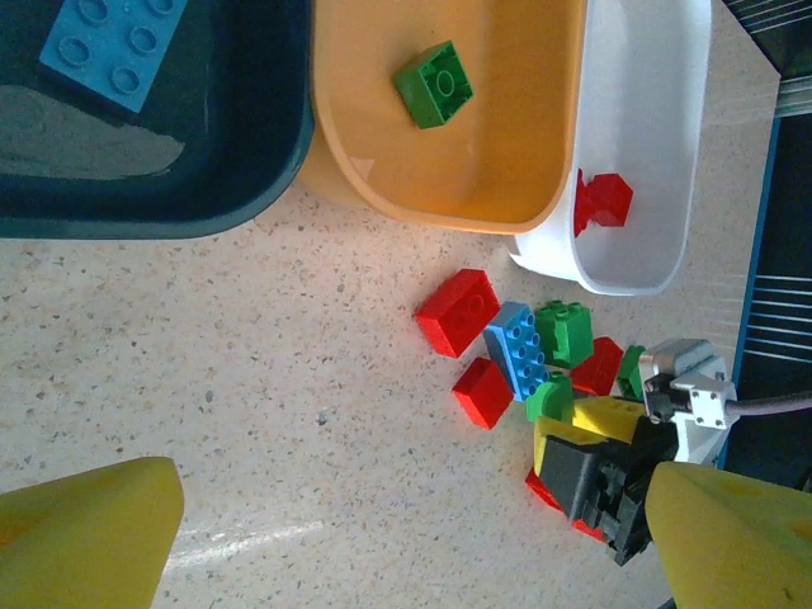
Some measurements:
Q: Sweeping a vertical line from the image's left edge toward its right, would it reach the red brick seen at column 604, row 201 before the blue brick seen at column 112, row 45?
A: no
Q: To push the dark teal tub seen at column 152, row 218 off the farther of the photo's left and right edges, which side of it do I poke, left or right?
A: left
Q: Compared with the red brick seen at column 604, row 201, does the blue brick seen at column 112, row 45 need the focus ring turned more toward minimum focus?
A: yes
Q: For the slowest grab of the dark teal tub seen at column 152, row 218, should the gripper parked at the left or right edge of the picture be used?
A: right
